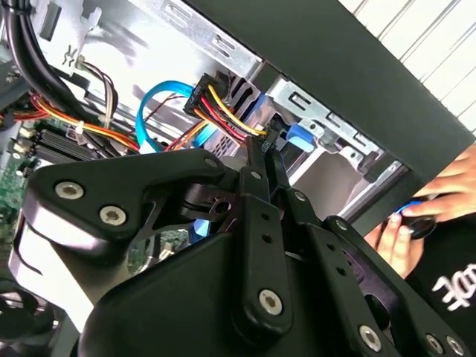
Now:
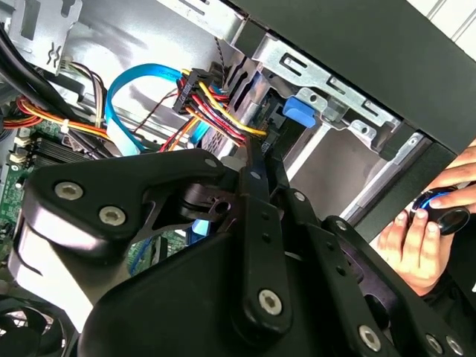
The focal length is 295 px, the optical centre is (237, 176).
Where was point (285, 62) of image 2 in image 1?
[293, 98]
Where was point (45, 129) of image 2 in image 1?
[50, 121]
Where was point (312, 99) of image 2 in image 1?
[311, 127]
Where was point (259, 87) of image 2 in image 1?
[264, 108]
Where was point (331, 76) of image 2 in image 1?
[330, 112]
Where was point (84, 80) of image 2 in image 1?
[93, 78]
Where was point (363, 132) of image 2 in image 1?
[352, 156]
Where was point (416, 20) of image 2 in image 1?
[403, 74]
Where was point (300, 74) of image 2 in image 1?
[305, 109]
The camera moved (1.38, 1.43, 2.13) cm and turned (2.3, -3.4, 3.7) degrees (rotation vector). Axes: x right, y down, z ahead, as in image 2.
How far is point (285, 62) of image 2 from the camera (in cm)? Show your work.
In image 1: (293, 98)
Lens distortion: small
Corrected for the turn = (293, 98) rotated by (-2.3, 3.4, -3.7) degrees = (306, 106)
Parallax in y = 106 − 62 = 44 px
Pixels from centre = 106 − 176 = -70 px
Depth = (focal length × move down − pixels from centre × move ahead) / parallax = (295 × 1.43 − (-70) × 2.13) / 44 = (421.85 − (-149.1)) / 44 = 570.95 / 44 = 13.0 cm
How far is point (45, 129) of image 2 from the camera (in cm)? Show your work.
In image 1: (50, 121)
Lens distortion: small
Corrected for the turn = (50, 121) rotated by (-2.3, 3.4, -3.7) degrees = (72, 146)
Parallax in x = 72 − 45 = 27 px
Pixels from centre = 72 − 237 = -165 px
Depth = (focal length × move right − pixels from centre × move ahead) / parallax = (295 × 1.38 − (-165) × 2.13) / 27 = (407.1 − (-351.45)) / 27 = 758.55 / 27 = 28.1 cm
